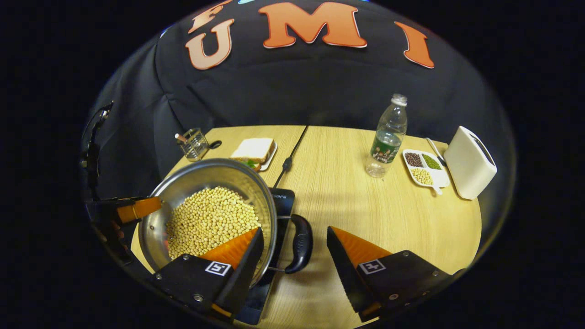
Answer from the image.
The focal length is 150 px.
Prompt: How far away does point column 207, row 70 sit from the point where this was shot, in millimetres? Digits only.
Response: 406

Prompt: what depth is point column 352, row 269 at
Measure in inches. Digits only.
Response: 2.6

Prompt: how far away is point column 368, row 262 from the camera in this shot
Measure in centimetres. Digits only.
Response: 6.5

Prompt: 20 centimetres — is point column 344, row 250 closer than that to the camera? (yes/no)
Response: yes

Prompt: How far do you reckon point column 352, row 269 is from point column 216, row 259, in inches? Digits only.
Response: 3.7

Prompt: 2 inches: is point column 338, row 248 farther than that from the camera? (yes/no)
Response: yes

